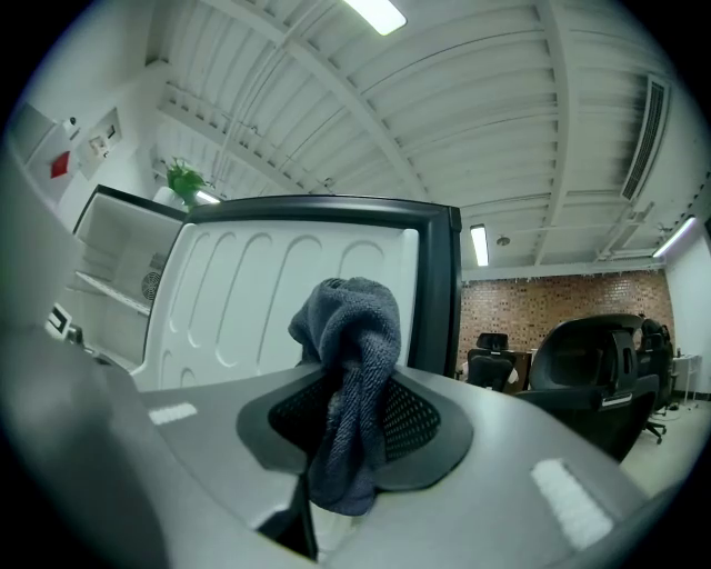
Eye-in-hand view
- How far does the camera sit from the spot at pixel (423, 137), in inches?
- The spot at pixel (423, 137) sits about 51.3 inches away.
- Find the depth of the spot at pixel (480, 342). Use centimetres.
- It's about 145.1 centimetres away.
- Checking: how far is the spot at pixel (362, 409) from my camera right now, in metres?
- Looks like 0.076 metres.
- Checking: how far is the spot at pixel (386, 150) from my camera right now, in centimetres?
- Roughly 139.5 centimetres.
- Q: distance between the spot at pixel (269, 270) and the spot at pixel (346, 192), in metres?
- That's roughly 2.499 metres.
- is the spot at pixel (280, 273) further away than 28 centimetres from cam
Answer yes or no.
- no
